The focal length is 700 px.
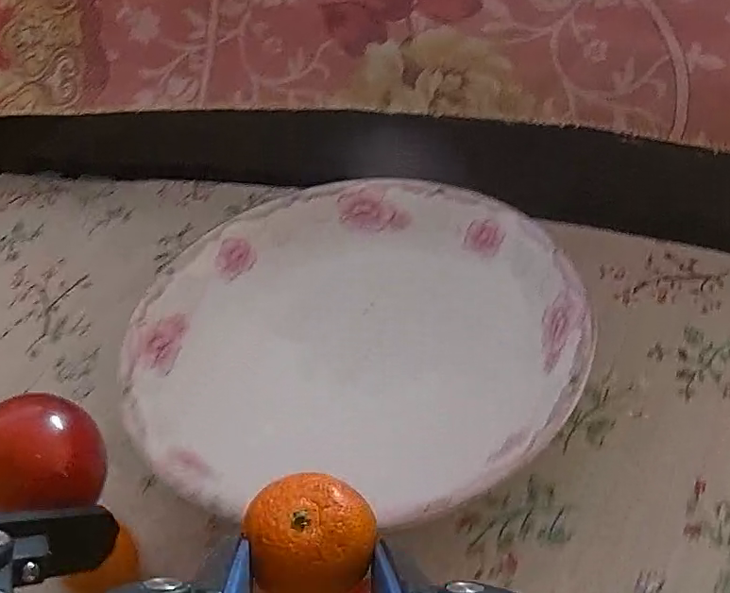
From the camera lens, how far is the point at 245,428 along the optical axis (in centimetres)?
26.4

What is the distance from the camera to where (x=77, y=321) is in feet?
1.092

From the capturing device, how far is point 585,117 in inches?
11.97

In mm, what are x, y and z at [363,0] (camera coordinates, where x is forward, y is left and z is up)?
(322, -1, 144)

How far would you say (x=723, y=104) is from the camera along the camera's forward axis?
0.273m

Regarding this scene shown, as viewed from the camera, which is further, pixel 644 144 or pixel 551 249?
pixel 644 144

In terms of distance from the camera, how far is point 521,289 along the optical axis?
0.932 feet

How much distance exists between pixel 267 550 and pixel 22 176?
1.360 feet

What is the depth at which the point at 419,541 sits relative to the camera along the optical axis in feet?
0.744

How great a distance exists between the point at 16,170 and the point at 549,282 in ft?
1.268

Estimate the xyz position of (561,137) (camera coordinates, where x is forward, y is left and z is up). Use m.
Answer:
(0.315, -0.092, 0.075)

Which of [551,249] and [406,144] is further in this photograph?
[406,144]

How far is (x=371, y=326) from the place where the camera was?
29.7cm

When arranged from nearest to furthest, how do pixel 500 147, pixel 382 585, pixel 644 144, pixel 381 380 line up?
pixel 382 585 < pixel 381 380 < pixel 644 144 < pixel 500 147

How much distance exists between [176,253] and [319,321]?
0.107m

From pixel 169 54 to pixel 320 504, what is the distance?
317mm

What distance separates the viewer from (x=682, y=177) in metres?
0.302

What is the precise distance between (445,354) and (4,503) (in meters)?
0.175

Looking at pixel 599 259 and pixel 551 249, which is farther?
pixel 599 259

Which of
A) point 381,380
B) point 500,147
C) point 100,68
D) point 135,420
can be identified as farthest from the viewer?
point 100,68

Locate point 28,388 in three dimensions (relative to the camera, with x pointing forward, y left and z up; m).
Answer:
(0.302, 0.157, -0.040)

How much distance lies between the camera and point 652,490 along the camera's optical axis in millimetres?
227
